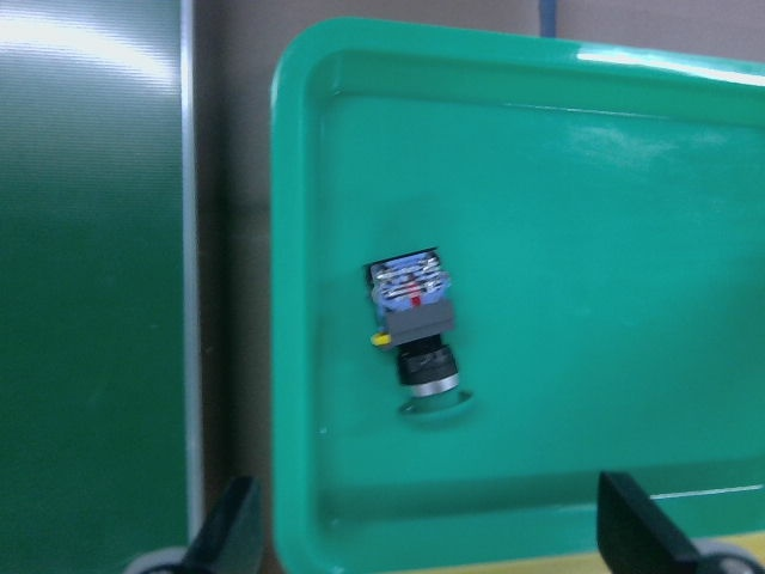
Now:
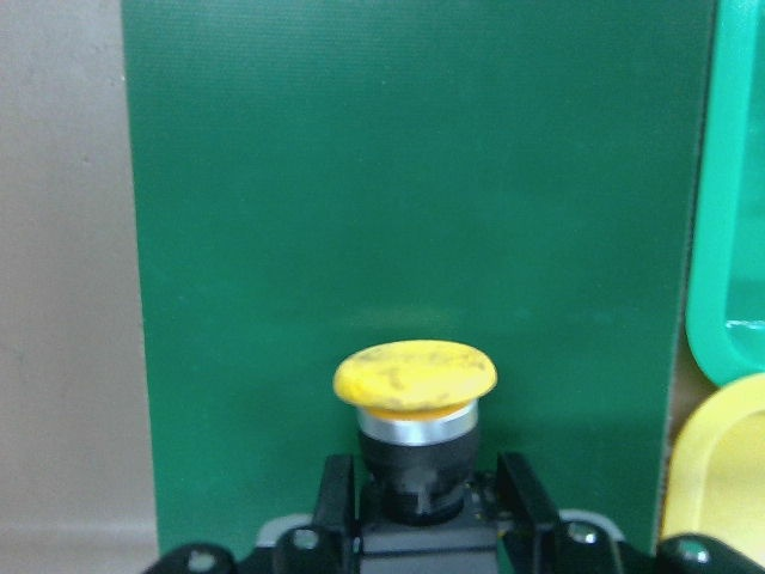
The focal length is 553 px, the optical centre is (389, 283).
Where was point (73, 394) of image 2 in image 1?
out of view
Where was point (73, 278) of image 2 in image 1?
out of view
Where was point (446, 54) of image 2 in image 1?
out of view
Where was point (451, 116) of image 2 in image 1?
out of view
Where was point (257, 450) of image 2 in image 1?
out of view
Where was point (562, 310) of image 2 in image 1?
out of view
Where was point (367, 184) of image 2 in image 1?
out of view
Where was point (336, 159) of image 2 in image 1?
out of view
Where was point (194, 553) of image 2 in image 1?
on the gripper
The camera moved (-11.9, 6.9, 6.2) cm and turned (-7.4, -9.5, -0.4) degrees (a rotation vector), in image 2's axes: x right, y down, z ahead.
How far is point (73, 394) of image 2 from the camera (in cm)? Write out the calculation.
Same point in image 1: out of view, so can't triangulate
Estimated depth ≈ 22.4 cm
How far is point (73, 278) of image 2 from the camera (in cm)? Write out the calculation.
Same point in image 1: out of view, so can't triangulate
Estimated depth ≈ 21.7 cm
